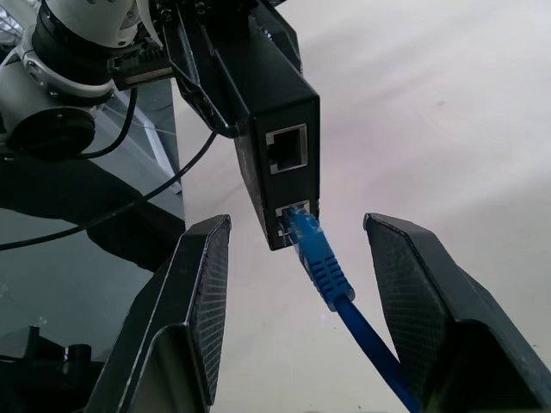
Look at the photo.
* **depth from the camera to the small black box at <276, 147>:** 9.6 centimeters
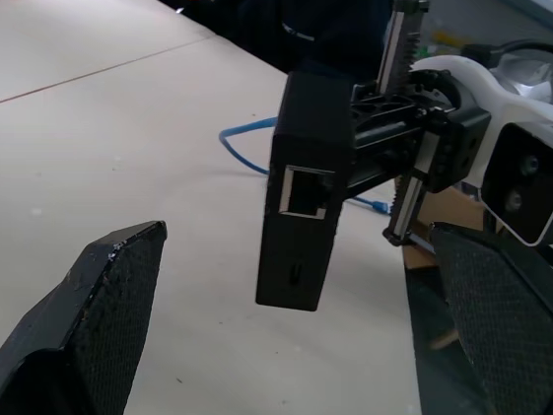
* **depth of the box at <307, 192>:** 10.4 centimeters
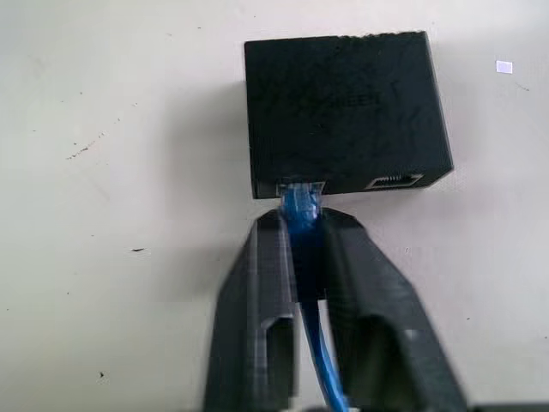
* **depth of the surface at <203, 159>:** 11.1 centimeters
